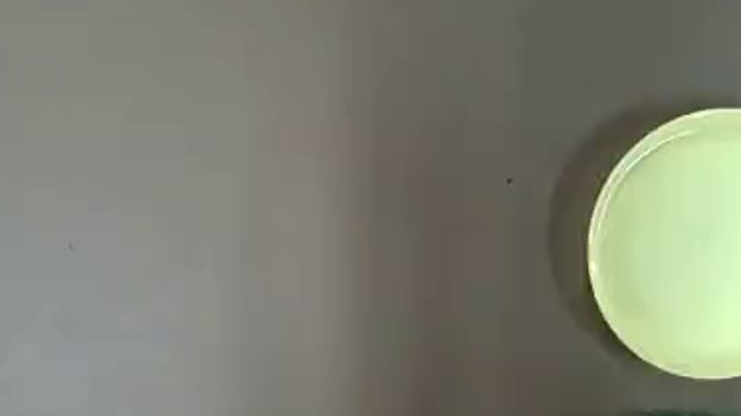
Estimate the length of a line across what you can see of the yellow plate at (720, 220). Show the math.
True span ≈ 18.4 cm
Opposite edges: (720, 109), (720, 377)
Span in pixels = 377 - 109 = 268 px
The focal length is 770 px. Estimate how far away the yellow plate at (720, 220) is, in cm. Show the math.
Depth = focal length · true span / span in pixels = 770 · 18.4 / 268 = 52.9 cm
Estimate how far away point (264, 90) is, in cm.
51.3
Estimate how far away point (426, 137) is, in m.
0.521
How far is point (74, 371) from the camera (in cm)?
52.7
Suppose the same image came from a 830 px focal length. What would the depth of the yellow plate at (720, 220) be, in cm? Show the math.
Depth = focal length · true span / span in pixels = 830 · 18.4 / 268 = 57.0 cm
